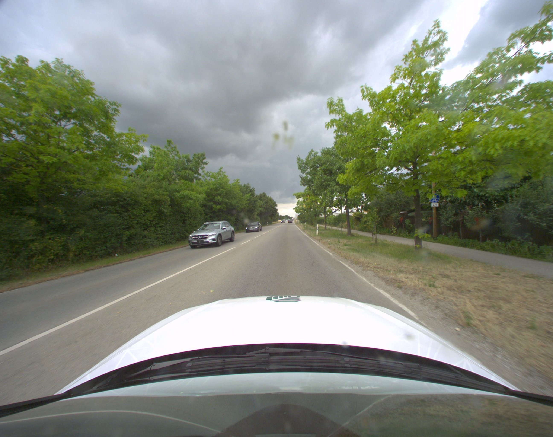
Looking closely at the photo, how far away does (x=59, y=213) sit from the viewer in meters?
8.67

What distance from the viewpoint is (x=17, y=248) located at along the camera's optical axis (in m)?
7.47

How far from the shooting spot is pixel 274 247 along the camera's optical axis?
1119 cm

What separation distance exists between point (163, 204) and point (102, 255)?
5474 mm

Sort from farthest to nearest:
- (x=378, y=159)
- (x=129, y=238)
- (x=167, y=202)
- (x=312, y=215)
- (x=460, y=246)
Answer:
(x=312, y=215) → (x=167, y=202) → (x=129, y=238) → (x=460, y=246) → (x=378, y=159)

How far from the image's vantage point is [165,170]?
15.4 m

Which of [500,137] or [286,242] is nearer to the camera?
[500,137]

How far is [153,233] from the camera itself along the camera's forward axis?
14.3 meters

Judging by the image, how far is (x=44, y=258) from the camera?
7.99 metres

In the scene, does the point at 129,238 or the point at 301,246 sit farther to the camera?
the point at 129,238

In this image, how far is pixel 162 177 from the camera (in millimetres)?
15506

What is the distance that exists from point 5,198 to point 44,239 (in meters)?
3.28

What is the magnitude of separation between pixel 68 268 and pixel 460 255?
49.2ft

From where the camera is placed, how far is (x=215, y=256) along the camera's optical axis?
8.65 m

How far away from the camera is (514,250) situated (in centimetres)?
859

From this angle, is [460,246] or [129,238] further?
[129,238]

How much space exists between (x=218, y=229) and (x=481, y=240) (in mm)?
14657

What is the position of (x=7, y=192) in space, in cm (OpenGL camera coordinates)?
(-1035, 93, -785)

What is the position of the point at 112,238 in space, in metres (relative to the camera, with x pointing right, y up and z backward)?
(-8.80, -1.08, -10.88)

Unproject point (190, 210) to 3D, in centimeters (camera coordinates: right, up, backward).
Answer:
(-845, 65, -1943)

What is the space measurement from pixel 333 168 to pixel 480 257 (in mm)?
8259

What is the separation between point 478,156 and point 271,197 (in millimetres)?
65777

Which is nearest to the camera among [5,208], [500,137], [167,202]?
[500,137]
